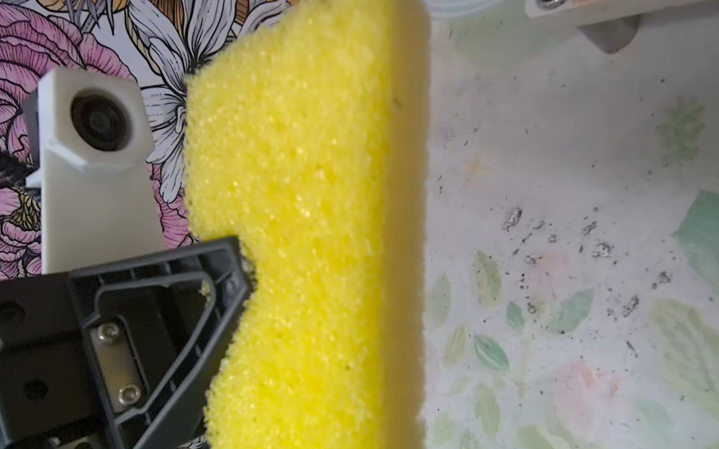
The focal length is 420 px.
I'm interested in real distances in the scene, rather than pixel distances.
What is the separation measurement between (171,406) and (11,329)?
0.193ft

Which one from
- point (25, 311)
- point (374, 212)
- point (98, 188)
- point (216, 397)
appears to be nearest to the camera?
point (374, 212)

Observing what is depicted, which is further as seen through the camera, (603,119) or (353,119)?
(603,119)

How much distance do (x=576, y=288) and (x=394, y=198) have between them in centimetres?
22.6

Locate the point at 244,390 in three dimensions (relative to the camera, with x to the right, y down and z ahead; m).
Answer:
(-0.030, 0.040, 0.102)

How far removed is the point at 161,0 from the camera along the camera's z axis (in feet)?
1.73

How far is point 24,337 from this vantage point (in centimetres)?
12.8

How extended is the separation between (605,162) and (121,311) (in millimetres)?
273

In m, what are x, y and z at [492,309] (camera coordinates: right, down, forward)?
(0.101, 0.061, 0.310)

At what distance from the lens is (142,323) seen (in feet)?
0.45

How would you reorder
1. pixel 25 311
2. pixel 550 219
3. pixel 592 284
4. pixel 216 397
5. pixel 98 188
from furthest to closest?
pixel 550 219 → pixel 592 284 → pixel 98 188 → pixel 25 311 → pixel 216 397

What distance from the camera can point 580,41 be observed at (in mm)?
299

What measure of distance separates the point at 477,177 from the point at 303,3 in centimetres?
27.6

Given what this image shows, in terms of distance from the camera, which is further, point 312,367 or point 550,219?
point 550,219

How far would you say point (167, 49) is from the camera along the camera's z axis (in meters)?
0.54

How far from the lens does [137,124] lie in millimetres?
179

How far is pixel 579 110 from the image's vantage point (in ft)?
0.95

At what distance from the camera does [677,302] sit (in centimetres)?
21.8

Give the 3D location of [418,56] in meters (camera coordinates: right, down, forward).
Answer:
(0.011, -0.029, 0.086)

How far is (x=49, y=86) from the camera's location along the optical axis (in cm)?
15.9

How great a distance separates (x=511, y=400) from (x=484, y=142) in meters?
0.19

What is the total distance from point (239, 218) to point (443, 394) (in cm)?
28.1

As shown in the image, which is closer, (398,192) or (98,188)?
(398,192)
